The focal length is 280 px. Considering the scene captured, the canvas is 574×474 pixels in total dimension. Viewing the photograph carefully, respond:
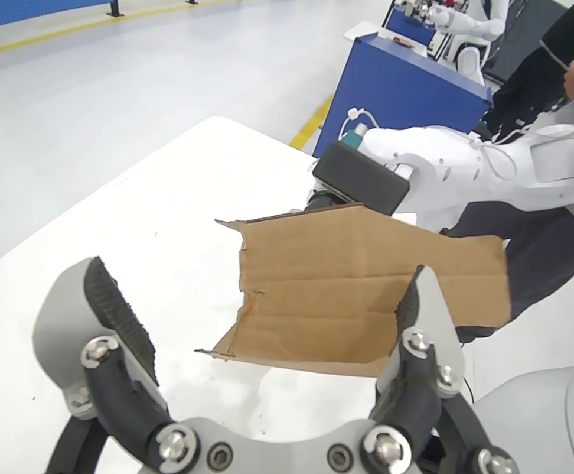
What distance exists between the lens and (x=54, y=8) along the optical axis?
2290 millimetres

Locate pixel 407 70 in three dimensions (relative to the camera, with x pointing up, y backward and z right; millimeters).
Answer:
(686, -1204, 497)

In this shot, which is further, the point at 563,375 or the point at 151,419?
the point at 563,375

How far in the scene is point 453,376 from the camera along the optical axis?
0.081 meters

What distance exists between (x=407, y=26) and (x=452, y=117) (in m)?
1.711

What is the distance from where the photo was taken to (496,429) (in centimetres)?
31.9

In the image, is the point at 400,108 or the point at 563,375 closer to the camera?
the point at 563,375

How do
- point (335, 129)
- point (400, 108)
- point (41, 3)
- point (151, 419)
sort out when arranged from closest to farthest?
point (151, 419)
point (400, 108)
point (335, 129)
point (41, 3)

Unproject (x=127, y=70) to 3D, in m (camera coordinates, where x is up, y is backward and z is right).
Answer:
(1.293, -2.179, -1.230)

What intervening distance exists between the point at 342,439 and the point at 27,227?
60.28 inches

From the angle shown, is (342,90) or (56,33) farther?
(56,33)

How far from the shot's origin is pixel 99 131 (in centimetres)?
162.9

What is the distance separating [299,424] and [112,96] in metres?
2.299

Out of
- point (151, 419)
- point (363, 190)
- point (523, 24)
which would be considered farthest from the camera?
point (523, 24)

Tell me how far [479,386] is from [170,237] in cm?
144.5

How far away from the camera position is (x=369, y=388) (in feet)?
1.292

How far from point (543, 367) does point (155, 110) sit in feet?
9.049

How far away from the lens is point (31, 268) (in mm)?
377

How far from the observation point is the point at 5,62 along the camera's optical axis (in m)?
1.854

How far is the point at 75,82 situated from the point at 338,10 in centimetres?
541.5

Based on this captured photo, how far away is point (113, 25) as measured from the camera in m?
2.682

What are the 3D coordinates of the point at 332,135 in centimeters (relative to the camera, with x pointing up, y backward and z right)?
(52.9, -152.3, 23.8)

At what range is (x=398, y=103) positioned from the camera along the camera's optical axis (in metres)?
1.288
